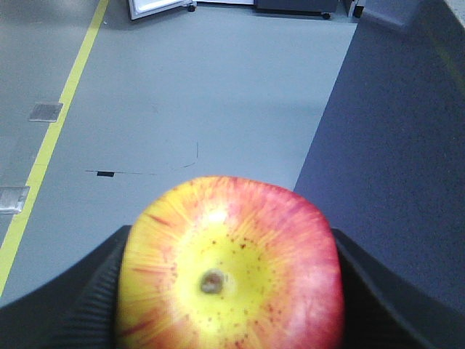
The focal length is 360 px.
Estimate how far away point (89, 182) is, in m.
1.368
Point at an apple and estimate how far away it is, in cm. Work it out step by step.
Pixel: (229, 267)
Opposite edges: (123, 262), (338, 262)
Size in the image = 338 - 123 = 215 px
Real size ≈ 5.8 cm
Depth = focal length * real size / size in the image = 360 * 5.8 / 215 = 9.7 cm
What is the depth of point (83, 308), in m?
0.075
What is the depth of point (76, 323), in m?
0.072
